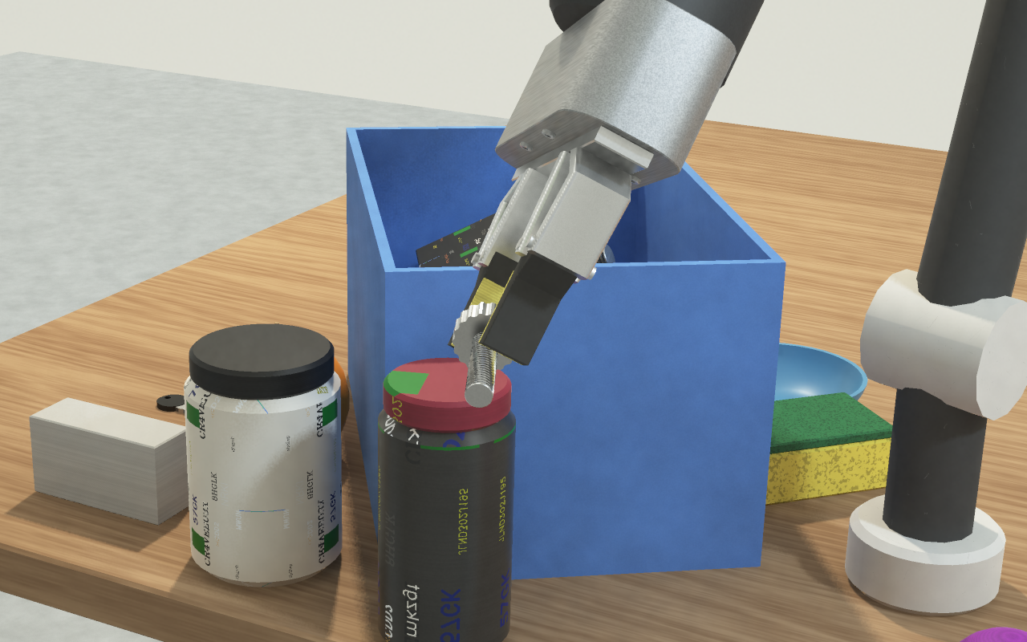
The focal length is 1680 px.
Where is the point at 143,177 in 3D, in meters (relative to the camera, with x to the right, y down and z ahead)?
(-1.122, -0.434, 5.106)

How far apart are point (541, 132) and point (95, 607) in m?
0.43

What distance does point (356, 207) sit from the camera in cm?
100.5

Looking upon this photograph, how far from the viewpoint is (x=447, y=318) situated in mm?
822

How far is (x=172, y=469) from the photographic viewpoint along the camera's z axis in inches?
36.45

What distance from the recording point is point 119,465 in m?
0.92

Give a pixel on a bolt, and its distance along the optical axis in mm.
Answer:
(477, 354), 587 mm

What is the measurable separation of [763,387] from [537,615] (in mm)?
163

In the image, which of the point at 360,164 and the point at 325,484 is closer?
the point at 325,484

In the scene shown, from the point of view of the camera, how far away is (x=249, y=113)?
5.95m

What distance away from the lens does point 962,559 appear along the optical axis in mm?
840

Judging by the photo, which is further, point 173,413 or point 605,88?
point 173,413

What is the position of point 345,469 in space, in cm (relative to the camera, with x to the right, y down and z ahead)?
(-10.0, 8.8, 99.9)

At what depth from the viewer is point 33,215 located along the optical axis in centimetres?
470.0

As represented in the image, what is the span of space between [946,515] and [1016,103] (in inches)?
8.16

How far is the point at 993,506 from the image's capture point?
3.194ft

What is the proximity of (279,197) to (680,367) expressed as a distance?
164.68 inches

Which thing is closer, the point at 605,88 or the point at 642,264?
the point at 605,88
